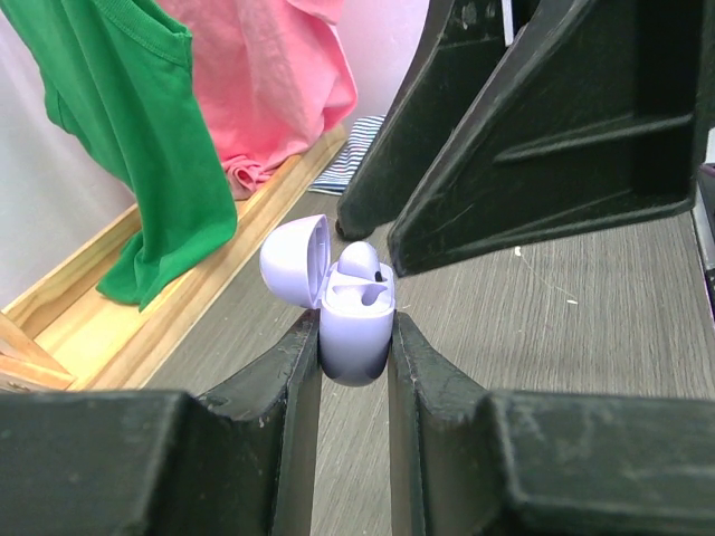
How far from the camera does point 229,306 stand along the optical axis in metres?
0.492

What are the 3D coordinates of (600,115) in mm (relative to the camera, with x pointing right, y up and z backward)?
(63, 40, -112)

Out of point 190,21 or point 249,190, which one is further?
point 249,190

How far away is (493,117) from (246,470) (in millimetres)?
91

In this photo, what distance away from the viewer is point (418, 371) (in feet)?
0.301

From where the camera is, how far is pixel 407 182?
0.157 meters

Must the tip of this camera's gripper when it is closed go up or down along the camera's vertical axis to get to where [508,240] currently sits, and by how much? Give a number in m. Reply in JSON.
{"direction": "up", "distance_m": 0.025}

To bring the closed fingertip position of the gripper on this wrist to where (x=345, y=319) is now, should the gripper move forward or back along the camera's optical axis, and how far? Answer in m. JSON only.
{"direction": "back", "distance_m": 0.038}

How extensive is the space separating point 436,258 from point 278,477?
66mm

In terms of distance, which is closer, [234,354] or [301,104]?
[234,354]

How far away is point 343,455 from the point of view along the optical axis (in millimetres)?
319

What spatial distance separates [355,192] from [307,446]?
0.275 feet

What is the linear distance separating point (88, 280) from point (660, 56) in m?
0.654

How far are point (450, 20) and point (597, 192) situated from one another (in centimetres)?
7.6

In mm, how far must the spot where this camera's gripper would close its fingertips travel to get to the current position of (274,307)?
333

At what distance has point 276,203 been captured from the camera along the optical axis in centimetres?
60.0

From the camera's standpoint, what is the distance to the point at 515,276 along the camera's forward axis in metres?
0.411

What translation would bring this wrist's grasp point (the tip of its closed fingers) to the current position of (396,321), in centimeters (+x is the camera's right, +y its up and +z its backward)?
(1.4, 0.2, 2.0)

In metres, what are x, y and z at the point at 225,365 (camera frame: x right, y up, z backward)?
(-0.128, -0.093, -0.422)

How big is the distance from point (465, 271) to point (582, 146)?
12.90 inches

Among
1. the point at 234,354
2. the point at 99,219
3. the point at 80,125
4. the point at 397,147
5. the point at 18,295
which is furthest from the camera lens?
the point at 99,219

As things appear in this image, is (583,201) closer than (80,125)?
Yes

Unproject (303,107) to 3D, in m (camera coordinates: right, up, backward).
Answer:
(-0.074, 0.219, -0.592)

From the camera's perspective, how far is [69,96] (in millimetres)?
475

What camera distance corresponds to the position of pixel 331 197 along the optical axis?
624 millimetres

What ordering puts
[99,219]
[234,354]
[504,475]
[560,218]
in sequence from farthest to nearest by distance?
[99,219]
[234,354]
[560,218]
[504,475]

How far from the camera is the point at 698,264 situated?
36.6 centimetres
